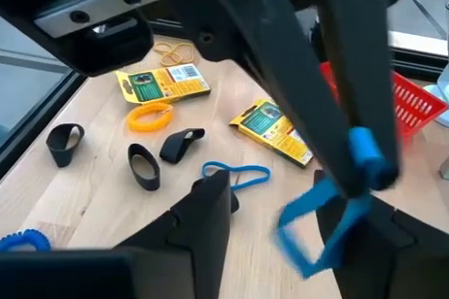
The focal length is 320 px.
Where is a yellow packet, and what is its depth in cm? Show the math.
Position in the image: (166, 84)
Endpoints: (120, 89), (205, 80)
Apparent span = √((205 - 120)² + (89 - 80)²) = 85 px
True span ≈ 11.4 cm
Depth = focal length × true span / apparent span = 320 × 11.4 / 85 = 42.9 cm
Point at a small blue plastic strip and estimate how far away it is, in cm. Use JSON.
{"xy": [367, 156], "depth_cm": 7.1}
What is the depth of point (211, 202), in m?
0.078
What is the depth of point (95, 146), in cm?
35.1
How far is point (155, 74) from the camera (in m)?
0.444
